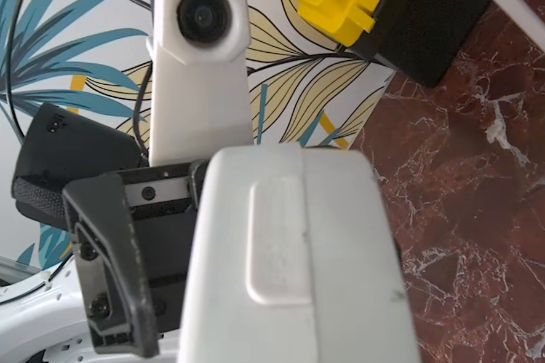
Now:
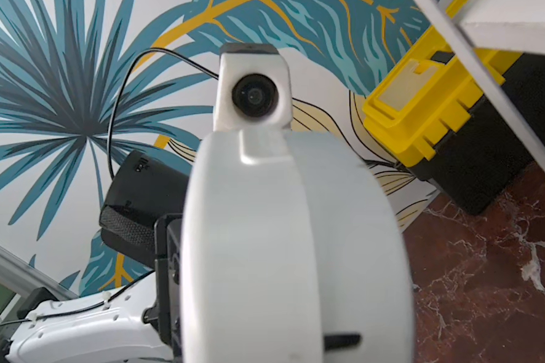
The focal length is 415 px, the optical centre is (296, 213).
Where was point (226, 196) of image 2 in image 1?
moved
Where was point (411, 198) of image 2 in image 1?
[368, 89]
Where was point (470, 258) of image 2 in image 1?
[433, 134]
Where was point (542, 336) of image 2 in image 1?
[513, 197]
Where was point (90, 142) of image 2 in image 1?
out of view
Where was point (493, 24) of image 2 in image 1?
out of view
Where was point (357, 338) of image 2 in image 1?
moved
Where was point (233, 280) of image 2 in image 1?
moved
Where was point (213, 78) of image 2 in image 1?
out of view
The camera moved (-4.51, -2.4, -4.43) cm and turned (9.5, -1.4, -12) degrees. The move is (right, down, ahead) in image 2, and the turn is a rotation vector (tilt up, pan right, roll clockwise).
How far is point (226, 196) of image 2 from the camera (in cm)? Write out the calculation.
Same point in image 1: it moved, so can't triangulate
Estimated depth ≈ 7.5 cm
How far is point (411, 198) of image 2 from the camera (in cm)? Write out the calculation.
Same point in image 1: (368, 89)
Lens distortion: small, but non-square pixels can throw off triangulation
Estimated depth ≈ 75.0 cm
